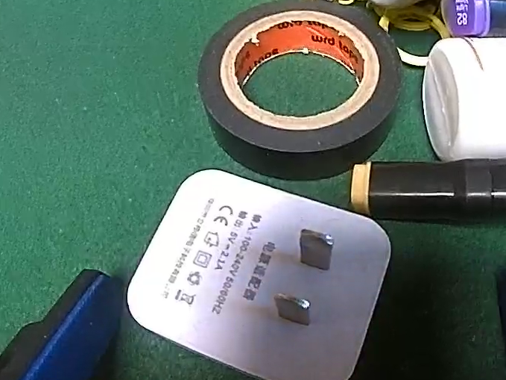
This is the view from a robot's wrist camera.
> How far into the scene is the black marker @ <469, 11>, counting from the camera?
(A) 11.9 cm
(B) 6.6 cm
A
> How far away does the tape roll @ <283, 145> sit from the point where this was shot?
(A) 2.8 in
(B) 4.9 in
B
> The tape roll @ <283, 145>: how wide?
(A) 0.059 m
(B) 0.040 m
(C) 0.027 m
A
